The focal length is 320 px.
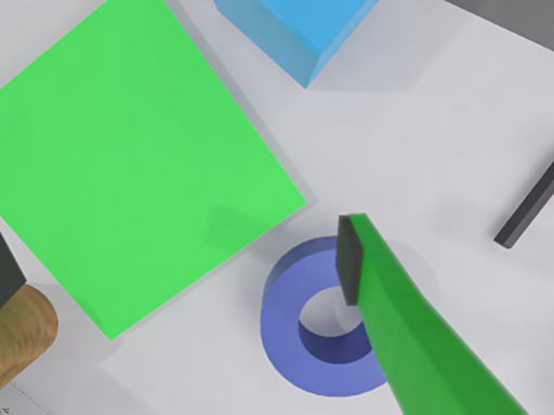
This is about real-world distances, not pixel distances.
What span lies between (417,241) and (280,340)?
0.070 m

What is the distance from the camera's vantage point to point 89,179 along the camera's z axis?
12.4 centimetres

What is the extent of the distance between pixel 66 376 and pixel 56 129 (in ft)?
0.360

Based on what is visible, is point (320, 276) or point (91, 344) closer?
point (320, 276)

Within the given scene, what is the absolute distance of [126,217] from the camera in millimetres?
126

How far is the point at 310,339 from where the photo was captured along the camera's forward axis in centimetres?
13.3

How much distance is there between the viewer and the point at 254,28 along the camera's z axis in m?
0.104

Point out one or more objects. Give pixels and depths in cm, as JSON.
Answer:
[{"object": "tile", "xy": [132, 164], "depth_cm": 12.3}]

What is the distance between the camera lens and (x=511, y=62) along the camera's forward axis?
0.404ft

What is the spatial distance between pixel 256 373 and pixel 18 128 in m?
0.140

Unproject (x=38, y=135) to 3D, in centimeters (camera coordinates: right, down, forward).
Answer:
(-9.0, -2.7, 12.1)

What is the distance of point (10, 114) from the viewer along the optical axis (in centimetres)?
12.0

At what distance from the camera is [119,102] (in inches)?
4.69

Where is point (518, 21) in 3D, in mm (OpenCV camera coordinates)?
(92, -71, 121)

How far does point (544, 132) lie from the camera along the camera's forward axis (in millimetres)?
128

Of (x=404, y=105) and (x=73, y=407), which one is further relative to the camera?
(x=73, y=407)

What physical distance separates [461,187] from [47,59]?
0.167 m

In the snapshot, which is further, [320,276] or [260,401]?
[260,401]
